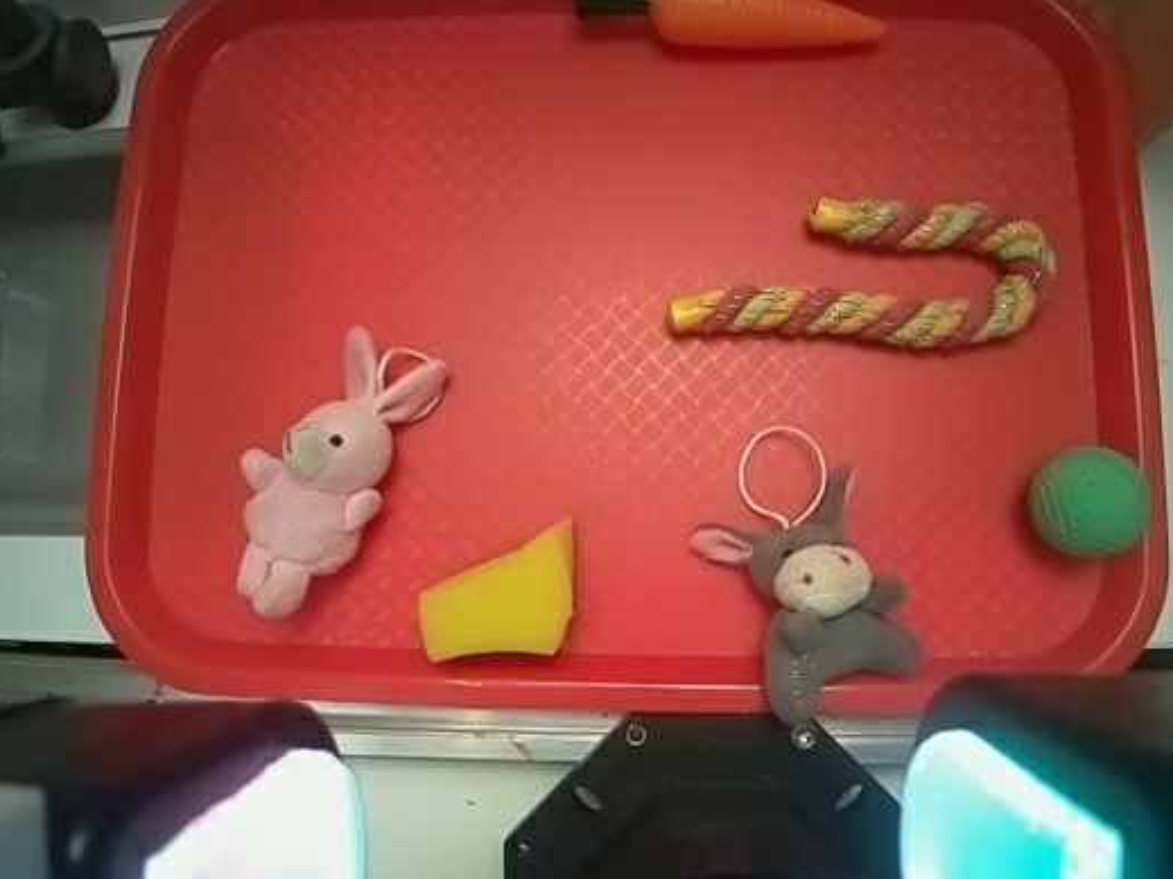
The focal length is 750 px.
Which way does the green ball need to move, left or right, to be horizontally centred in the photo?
left

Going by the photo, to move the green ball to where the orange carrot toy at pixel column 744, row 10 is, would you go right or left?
left

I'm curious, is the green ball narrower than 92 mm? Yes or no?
Yes

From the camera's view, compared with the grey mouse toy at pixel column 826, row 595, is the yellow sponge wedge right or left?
left

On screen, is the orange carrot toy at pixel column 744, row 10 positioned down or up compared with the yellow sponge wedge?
up

